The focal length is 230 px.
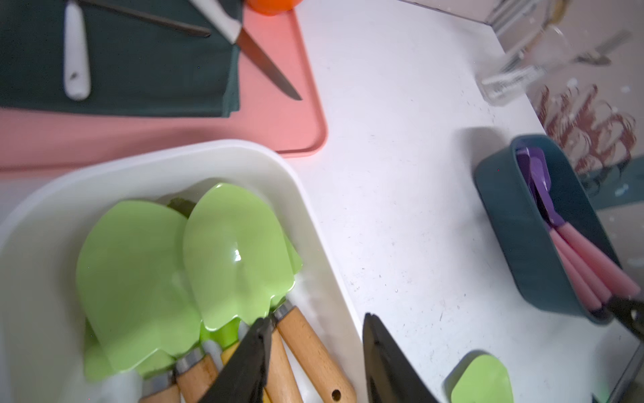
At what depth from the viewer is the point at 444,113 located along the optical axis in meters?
0.39

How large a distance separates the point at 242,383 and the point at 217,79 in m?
0.25

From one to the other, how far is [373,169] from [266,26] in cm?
21.8

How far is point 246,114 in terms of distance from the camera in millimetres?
241

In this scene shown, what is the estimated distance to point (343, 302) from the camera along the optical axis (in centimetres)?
15.7

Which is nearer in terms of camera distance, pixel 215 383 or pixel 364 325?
pixel 215 383

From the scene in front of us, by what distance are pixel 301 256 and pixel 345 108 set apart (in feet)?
0.66

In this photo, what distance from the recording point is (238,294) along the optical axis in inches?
6.76

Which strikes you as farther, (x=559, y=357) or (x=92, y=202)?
(x=559, y=357)

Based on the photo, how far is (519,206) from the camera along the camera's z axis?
0.997ft

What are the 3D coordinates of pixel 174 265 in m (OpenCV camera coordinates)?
(-0.102, 0.046, 0.161)

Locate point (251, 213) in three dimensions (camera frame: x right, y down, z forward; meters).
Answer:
(-0.055, 0.013, 0.187)

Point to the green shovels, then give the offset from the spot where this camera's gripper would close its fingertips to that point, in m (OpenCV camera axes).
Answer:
(236, 250), offset (-0.063, -0.011, 0.081)

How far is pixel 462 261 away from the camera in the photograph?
30.5 centimetres

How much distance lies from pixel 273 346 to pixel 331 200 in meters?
0.14

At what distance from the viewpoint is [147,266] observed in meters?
0.15

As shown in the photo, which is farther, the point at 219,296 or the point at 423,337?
the point at 423,337

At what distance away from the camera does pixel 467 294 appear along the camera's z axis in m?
0.29
